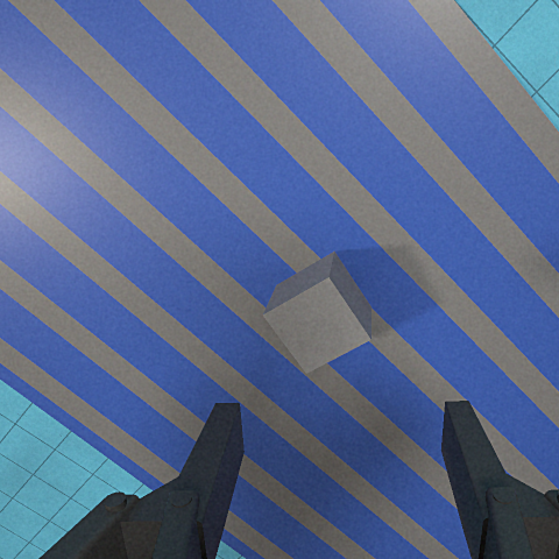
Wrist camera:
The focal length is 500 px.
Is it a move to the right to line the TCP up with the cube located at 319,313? No
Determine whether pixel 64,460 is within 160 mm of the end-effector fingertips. No
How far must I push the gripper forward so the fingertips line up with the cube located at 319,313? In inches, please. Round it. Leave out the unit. 3
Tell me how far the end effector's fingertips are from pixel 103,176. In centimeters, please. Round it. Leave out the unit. 18
